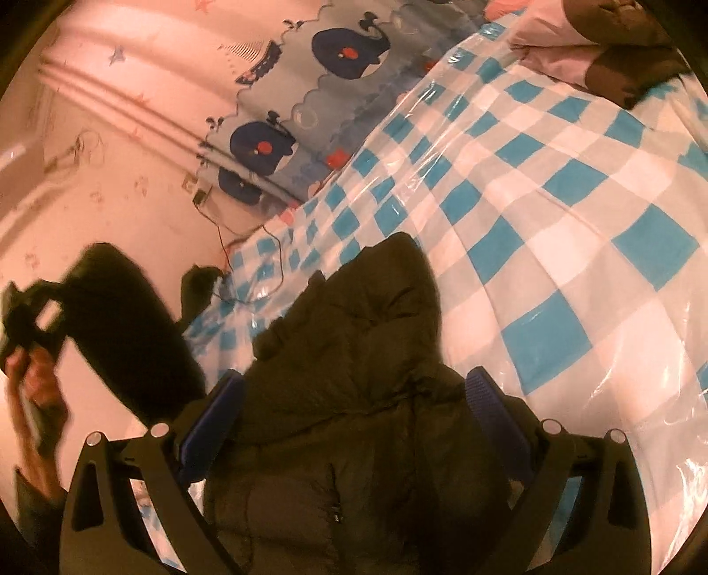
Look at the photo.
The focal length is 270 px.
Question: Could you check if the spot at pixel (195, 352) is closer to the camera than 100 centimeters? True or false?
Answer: True

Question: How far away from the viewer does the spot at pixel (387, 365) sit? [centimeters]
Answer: Somewhere near 21.7 centimeters.

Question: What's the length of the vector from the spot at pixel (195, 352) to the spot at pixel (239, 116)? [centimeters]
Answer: roughly 79.8 centimeters

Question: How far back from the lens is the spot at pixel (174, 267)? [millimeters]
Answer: The spot at pixel (174, 267) sits about 1090 millimeters away.

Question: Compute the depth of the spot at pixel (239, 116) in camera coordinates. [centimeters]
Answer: It's roughly 74.2 centimeters from the lens.

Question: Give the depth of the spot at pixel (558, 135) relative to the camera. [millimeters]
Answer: Maybe 209 millimeters.

